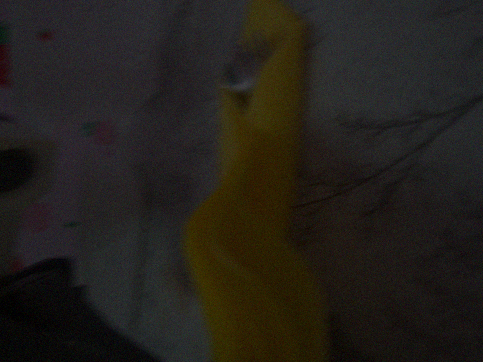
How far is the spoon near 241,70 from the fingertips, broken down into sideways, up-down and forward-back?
0.6 centimetres left, 8.0 centimetres up, 4.3 centimetres forward
